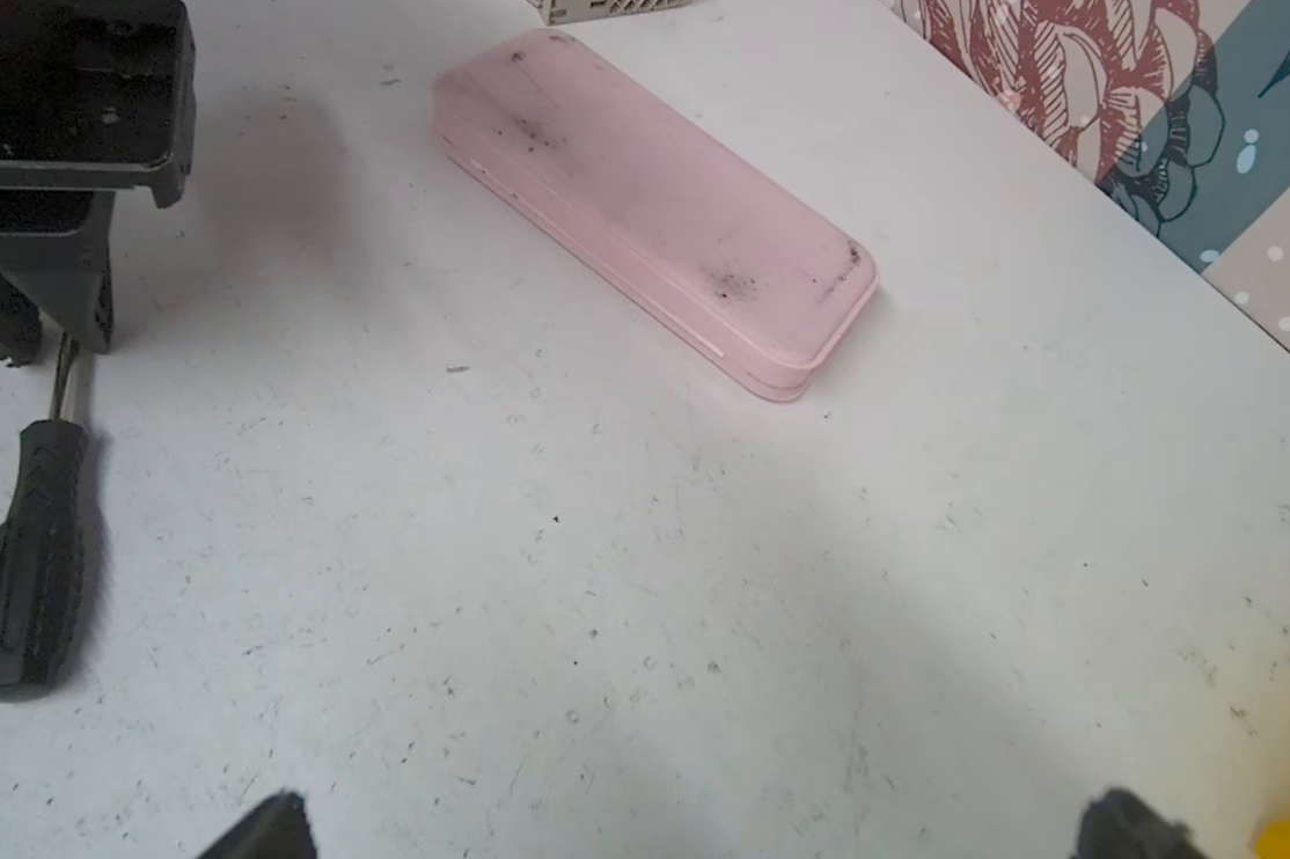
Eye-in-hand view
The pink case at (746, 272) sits 32cm from the camera.
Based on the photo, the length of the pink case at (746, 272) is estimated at 20cm.
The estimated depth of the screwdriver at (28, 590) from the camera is 20cm.
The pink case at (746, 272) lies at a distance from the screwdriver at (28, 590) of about 25cm.
